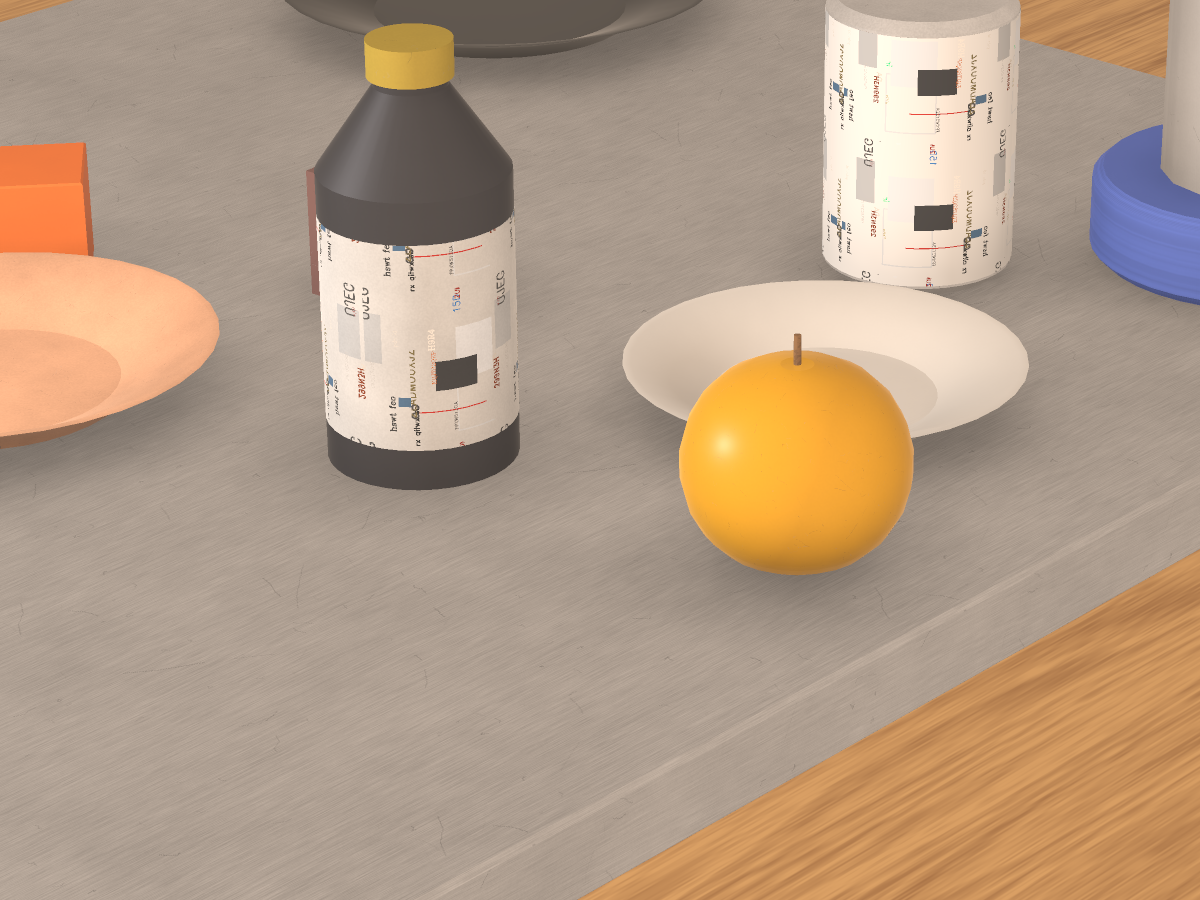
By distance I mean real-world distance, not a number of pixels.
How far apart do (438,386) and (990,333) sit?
0.218 meters

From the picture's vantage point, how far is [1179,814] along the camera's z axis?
2.626 metres

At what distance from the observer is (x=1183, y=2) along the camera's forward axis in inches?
54.58

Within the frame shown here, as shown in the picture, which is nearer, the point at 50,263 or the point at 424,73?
the point at 424,73

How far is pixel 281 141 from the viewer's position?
1.572 metres

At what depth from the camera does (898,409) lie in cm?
118.5

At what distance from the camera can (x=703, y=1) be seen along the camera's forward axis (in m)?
1.736

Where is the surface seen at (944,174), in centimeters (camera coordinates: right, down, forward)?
(13.0, -10.4, 138.5)

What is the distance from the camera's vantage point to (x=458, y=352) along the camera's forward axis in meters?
1.242

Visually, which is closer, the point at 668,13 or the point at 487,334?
the point at 487,334

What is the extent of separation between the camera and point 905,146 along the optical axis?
1.381m

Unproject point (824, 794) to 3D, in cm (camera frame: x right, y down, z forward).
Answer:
(16.3, 25.0, 265.8)

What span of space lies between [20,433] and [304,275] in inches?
8.12

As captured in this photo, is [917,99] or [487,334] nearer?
[487,334]

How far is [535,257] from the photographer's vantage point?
4.756 ft

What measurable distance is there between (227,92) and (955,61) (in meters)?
0.397

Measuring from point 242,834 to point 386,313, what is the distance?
0.238 metres
